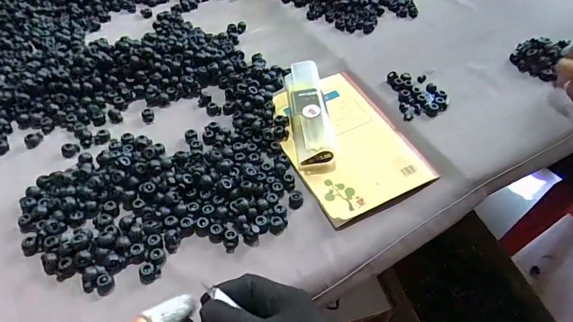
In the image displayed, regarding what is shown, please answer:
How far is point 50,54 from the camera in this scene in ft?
1.845

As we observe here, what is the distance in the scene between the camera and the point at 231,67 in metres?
0.560

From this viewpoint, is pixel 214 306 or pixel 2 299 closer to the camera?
pixel 214 306

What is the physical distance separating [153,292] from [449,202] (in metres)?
0.319

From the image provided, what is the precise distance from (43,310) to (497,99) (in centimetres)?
59.0

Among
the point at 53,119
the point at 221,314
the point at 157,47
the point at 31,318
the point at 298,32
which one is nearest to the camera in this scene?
the point at 221,314

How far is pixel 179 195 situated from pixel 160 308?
15.7cm

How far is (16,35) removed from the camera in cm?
60.5

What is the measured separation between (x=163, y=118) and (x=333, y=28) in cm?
31.6

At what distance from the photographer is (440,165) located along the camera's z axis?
46.2cm

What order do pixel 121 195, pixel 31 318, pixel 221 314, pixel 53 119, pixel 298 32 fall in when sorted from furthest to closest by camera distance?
pixel 298 32 → pixel 53 119 → pixel 121 195 → pixel 31 318 → pixel 221 314

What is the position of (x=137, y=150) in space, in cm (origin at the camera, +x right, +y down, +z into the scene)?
(-17.5, -1.2, 46.2)

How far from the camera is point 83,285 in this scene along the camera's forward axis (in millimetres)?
363

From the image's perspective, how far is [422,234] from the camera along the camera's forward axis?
430 mm

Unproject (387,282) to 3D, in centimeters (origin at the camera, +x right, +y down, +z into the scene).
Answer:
(19.9, 23.9, 77.5)

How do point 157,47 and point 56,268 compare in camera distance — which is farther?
point 157,47

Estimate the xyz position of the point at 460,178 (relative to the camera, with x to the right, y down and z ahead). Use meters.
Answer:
(0.196, 0.020, 0.443)

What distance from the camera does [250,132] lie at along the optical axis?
49.0 cm

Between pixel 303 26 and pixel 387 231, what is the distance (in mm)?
389

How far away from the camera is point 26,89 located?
1.642 feet

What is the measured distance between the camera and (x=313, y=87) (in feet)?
1.681

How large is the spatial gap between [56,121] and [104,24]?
24.4 cm

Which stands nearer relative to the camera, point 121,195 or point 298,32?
point 121,195
